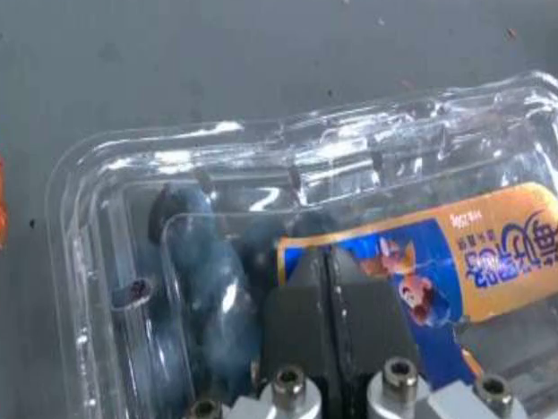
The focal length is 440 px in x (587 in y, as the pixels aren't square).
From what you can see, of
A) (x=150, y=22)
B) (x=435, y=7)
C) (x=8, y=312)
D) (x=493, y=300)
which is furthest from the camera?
(x=435, y=7)

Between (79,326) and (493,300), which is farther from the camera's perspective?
(493,300)

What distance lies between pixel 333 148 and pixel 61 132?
11.5 cm

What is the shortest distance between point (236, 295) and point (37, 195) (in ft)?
0.25

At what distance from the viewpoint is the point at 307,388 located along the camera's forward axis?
9.8 cm

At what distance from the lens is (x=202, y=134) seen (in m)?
0.18

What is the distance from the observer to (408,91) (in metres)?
0.24

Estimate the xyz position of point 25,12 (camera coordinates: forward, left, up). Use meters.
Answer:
(0.192, 0.110, 0.064)

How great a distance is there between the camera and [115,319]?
0.14 m

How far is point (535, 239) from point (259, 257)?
114 mm

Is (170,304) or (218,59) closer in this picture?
(170,304)

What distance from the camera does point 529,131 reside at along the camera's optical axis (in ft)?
0.86

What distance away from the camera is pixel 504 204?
0.18 metres

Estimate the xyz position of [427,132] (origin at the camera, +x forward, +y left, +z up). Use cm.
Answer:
(23.2, -7.9, 3.0)

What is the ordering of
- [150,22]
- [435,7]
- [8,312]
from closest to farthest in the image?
[8,312], [150,22], [435,7]

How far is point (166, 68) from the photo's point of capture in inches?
7.81

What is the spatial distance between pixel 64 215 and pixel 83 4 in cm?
9.0

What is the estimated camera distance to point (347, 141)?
21.0 centimetres

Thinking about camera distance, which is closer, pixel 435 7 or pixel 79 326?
pixel 79 326

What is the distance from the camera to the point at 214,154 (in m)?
0.18

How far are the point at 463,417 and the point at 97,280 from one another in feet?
0.38

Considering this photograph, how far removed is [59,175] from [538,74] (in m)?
0.29

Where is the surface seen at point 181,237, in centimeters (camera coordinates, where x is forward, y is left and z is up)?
(14.4, 3.2, -0.7)
